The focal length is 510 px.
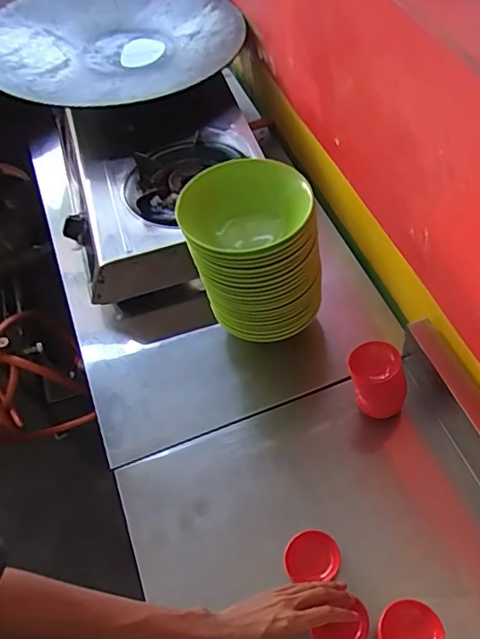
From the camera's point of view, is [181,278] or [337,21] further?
[181,278]

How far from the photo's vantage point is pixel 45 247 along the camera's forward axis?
129.7cm

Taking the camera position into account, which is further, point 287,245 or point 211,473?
point 211,473

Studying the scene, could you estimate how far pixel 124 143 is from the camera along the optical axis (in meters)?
1.27

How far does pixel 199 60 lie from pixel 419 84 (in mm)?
646

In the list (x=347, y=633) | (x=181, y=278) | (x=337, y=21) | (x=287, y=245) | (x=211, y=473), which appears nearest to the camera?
(x=347, y=633)

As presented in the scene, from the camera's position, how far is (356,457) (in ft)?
2.35

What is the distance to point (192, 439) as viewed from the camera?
766mm

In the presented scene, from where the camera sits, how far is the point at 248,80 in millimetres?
1365

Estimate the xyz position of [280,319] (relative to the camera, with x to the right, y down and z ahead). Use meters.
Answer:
(0.068, 0.009, 0.760)

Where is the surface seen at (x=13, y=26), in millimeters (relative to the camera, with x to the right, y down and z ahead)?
(-456, -596, 1323)

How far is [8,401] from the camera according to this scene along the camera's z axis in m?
1.30

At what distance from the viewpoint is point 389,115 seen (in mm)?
709

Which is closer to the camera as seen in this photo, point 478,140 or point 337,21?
point 478,140

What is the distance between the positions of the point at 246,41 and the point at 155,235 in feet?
2.05

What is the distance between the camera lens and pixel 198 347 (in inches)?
34.65

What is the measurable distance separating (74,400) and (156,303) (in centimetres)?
88.5

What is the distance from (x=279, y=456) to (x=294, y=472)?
33 mm

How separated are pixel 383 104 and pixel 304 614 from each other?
64.6 cm

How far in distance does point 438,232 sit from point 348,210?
1.333ft

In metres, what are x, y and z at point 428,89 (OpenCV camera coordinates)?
(0.215, -0.244, 0.588)

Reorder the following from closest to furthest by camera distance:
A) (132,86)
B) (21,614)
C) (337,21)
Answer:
(21,614) < (337,21) < (132,86)

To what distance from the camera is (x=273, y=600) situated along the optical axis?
0.51 metres
